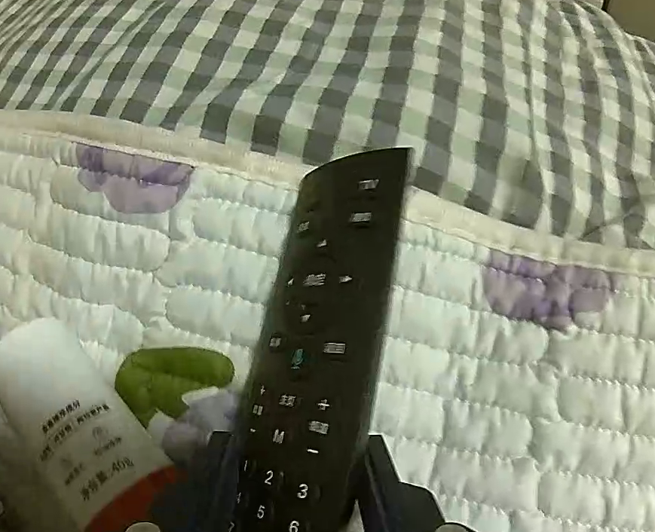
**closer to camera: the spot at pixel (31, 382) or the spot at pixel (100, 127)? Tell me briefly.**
It looks like the spot at pixel (31, 382) is nearer.

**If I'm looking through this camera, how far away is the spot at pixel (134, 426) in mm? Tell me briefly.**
It's about 122 millimeters away.

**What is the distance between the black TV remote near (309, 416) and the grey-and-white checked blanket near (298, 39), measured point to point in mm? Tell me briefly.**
roughly 149 millimeters

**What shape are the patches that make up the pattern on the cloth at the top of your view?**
Small squares

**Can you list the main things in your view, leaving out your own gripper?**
Remote control, white tube or bottle, quilted flower-patterned pad, checked cloth

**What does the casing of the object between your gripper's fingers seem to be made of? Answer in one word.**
Plastic

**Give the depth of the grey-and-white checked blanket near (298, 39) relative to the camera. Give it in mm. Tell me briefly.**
Depth: 178 millimeters.

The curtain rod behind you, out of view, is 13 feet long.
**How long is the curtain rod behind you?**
13 feet

